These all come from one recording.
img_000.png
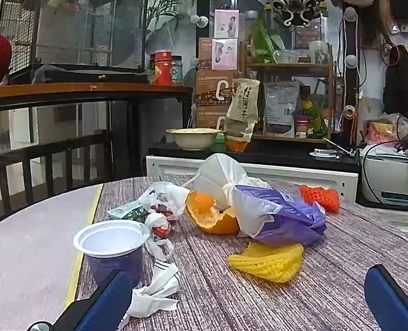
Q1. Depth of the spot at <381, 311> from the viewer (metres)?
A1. Approximately 0.079 meters.

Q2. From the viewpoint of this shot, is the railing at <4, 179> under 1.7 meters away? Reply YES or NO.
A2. YES.

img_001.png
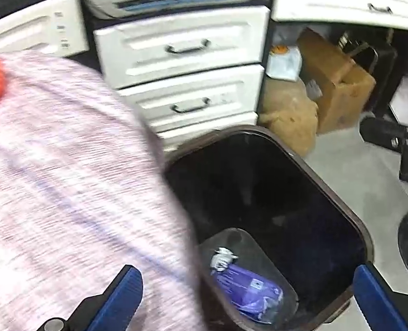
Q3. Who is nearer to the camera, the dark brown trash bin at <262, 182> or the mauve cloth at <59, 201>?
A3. The closer one is the mauve cloth.

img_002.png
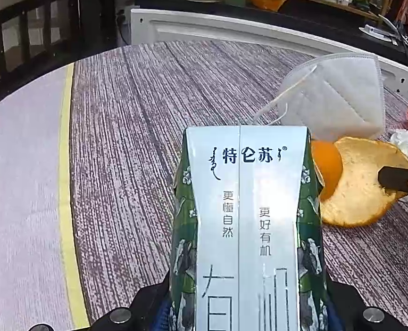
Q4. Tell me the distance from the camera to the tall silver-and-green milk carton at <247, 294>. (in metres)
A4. The tall silver-and-green milk carton at <247, 294> sits about 0.074 meters away.

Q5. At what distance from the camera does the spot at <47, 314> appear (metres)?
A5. It's 0.147 meters away.

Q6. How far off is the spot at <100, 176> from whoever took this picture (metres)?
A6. I'd say 0.238 meters.

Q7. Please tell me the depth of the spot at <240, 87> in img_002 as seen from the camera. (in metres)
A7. Looks like 0.368 meters.

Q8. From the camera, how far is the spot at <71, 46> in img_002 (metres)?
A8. Depth: 1.157 meters.

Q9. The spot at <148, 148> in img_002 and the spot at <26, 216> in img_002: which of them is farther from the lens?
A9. Looks like the spot at <148, 148> in img_002.

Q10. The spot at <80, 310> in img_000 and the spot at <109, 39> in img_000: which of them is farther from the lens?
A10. the spot at <109, 39> in img_000

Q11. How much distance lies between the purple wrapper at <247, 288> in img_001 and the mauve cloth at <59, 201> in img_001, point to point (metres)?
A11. Best guess: 0.467 meters.

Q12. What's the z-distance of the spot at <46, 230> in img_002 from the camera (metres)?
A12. The spot at <46, 230> in img_002 sits about 0.195 meters away.

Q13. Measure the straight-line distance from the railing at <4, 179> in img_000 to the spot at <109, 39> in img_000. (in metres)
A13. That's roughly 0.868 meters.

